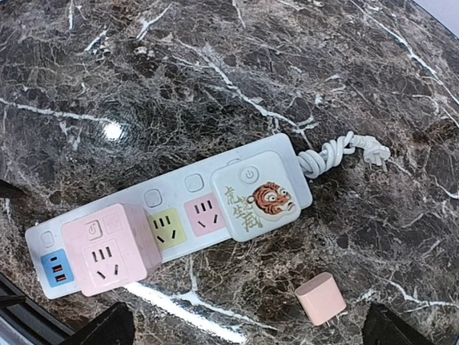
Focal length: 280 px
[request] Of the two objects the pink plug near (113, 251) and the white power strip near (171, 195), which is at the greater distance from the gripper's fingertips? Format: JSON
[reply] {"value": "white power strip"}
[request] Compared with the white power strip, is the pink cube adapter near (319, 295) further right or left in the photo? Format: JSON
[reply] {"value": "right"}
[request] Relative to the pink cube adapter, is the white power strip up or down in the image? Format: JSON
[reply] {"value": "up"}
